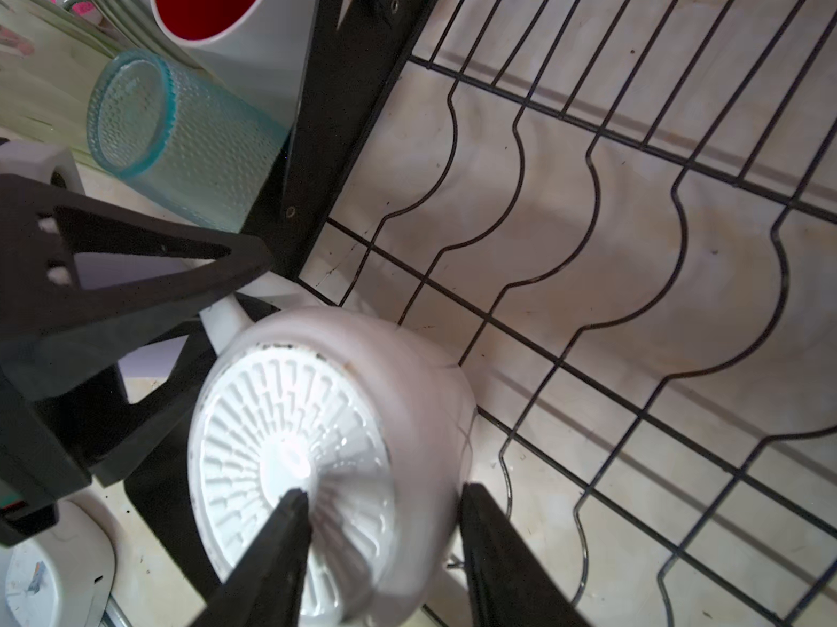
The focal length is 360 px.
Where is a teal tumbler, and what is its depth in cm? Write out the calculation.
Pixel: (181, 150)
Endpoints: (144, 195), (211, 81)
Apparent span = sqrt((211 - 144)**2 + (195 - 81)**2) = 132 px
Physical span ~ 6.0 cm
Depth = focal length * physical span / apparent span = 360 * 6.0 / 132 = 16.4 cm
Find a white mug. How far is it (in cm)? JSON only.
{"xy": [294, 443], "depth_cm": 9.7}
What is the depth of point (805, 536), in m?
0.128
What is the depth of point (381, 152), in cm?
19.2
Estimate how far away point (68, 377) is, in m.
0.092
